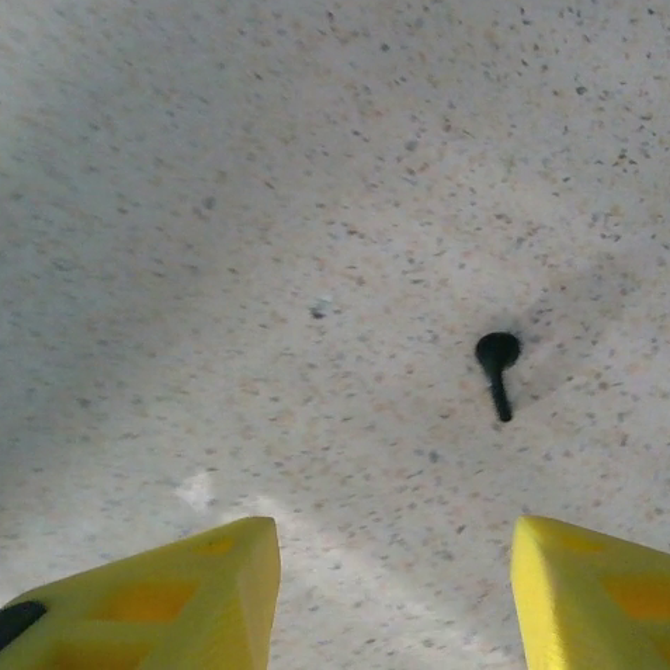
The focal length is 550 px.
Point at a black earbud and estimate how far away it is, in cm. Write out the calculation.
Position in the image: (497, 364)
Opposite edges: (497, 332), (497, 416)
Span in the image = 416 − 332 = 84 px
Actual span ≈ 3.1 cm
Depth = focal length × actual span ÷ span in the image = 550 × 3.1 ÷ 84 = 20.3 cm
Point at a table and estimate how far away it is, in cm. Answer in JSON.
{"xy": [145, 207], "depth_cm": 23.2}
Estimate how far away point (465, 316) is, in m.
0.206
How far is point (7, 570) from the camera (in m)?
0.254
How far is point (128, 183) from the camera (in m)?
0.233
